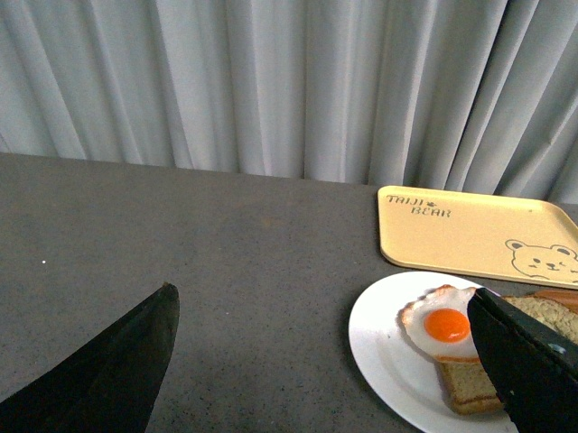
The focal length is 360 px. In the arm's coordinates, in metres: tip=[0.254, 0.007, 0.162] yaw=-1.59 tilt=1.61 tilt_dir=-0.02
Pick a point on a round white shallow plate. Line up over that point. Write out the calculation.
Round white shallow plate: pixel (379, 335)
Going straight down, the gripper lands: below the picture
Gap right in the picture: about 0.093 m
Gap up in the picture: about 0.199 m
Picture right, in the arm's axes = (cos(yaw), sin(yaw)) = (cos(-1.59), sin(-1.59)) = (-0.019, -1.000)
Picture up, in the arm's axes = (-sin(yaw), cos(yaw)) = (1.000, -0.019)
Move = gap right * picture right + gap up * picture up = 0.093 * (-0.019, -1.000) + 0.199 * (1.000, -0.019) = (0.197, -0.097) m
Goal = tip + move = (0.254, 0.007) + (0.197, -0.097) = (0.451, -0.090) m
Length of the move = sqrt(0.197^2 + (-0.097)^2) = 0.220 m
Lined up before the move (within 0.02 m)? 0.220 >= 0.02, so no
